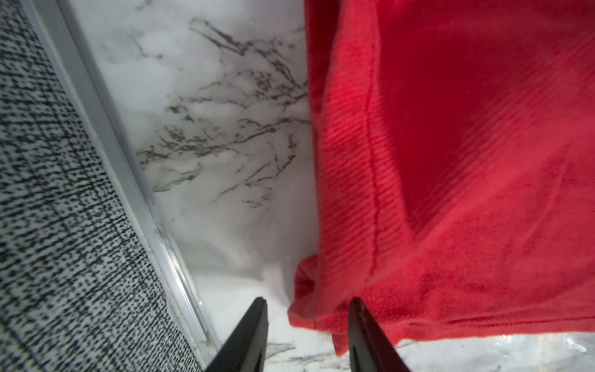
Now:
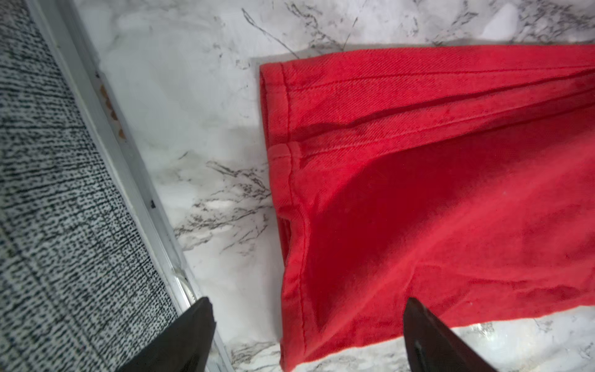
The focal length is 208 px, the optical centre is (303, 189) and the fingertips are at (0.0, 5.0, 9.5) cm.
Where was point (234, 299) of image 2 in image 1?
[236, 278]
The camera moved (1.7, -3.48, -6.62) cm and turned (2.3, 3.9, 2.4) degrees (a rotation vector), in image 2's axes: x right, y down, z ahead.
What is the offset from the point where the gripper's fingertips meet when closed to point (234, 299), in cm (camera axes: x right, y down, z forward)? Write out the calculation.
In image 1: (236, 278)
Lens distortion: small
Corrected for the turn = (236, 278) rotated by (-2.3, -3.9, -2.4) degrees = (223, 294)
Disparity in x = 223 - 234 = -11 px
Pixels from centre = 223 - 303 = -80 px
Depth = (focal length · move right - pixels from centre · move ahead) / disparity = (208 · 1.7 - (-80) · (-6.62)) / (-11) = (353.6 - 529.6) / (-11) = -176 / (-11) = 16.0 cm
Right of the camera ≈ -5.4 cm
Down from the camera ≈ 7.9 cm
Offset = (right, down, depth) - fingertips = (-5.4, 7.9, 16.0) - (0.0, 5.0, 9.5) = (-5.4, 2.9, 6.5) cm
Between the fingers? no
